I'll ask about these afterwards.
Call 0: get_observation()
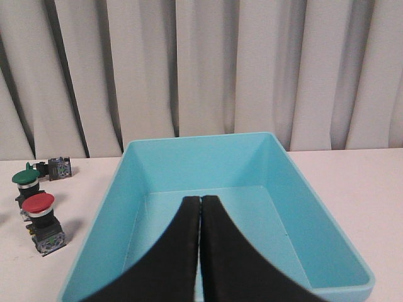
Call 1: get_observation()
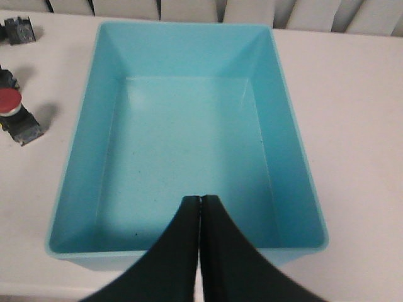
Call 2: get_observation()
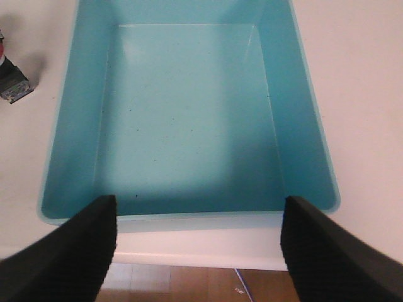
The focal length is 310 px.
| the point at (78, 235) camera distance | 0.084 m. |
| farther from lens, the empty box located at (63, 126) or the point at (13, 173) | The point at (13, 173). |
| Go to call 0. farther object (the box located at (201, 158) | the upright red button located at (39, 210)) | The box. |
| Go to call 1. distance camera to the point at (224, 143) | 0.431 m. |
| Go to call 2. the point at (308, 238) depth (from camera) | 0.095 m. |
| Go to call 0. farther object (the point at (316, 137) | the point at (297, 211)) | The point at (316, 137). |
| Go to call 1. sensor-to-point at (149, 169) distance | 0.401 m. |
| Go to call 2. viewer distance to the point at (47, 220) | 0.236 m. |
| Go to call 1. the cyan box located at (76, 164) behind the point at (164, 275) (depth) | 0.250 m. |
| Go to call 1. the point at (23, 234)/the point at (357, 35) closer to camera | The point at (23, 234). |
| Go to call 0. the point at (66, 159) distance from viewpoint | 0.614 m. |
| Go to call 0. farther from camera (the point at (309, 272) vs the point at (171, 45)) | The point at (171, 45). |
